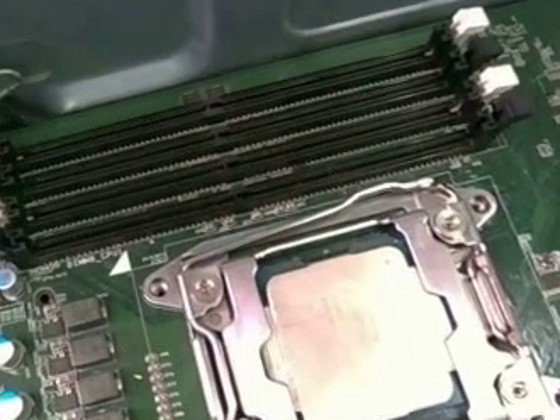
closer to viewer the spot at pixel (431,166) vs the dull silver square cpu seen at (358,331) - the dull silver square cpu seen at (358,331)
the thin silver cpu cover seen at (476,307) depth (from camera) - 7.2 inches
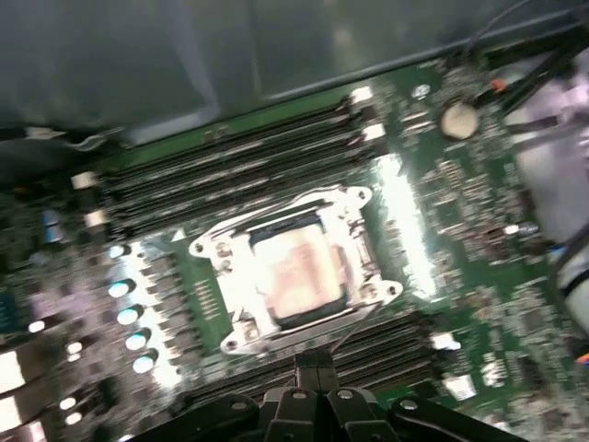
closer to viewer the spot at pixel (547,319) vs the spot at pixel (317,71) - the spot at pixel (317,71)
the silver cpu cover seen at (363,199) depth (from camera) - 8.1 inches
